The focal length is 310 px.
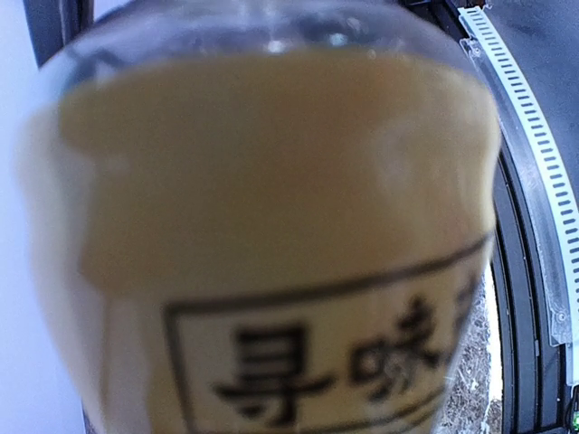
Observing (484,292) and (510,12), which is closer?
(484,292)

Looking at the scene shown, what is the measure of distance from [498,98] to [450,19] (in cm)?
15.9

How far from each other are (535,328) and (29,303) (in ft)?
2.58

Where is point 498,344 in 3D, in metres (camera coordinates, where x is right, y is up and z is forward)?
(0.224, -0.131, 0.249)

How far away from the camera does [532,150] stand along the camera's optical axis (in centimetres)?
27.5

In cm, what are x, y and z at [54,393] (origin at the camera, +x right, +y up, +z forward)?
(-45.8, -35.4, 43.7)

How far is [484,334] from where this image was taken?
0.26 m

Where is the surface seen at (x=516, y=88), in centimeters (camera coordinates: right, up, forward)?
(30.1, 16.7, 29.5)

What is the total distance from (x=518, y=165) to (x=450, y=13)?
26.8cm

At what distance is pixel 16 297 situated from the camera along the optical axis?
426 mm

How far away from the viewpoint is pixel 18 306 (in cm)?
42.5

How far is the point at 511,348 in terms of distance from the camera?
9.48 inches

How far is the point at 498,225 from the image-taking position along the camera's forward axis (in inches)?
10.98

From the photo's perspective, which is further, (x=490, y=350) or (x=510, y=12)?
(x=510, y=12)

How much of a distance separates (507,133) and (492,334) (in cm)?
23.1

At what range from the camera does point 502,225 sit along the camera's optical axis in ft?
0.91

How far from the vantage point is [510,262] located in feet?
0.86

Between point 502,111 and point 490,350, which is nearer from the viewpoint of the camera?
point 490,350

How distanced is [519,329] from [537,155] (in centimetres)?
19.7

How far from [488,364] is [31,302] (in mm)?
734

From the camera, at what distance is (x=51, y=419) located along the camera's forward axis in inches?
15.97
